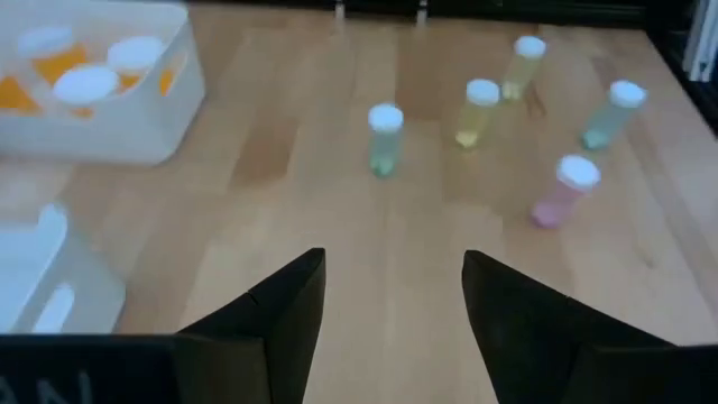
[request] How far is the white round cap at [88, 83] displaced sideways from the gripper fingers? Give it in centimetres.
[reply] Looks like 22.6 centimetres to the left.
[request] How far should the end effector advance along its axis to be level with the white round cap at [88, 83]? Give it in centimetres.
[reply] Roughly 20.1 centimetres ahead of the tips.
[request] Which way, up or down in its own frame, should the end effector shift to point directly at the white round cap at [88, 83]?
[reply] It's up in the gripper's frame.
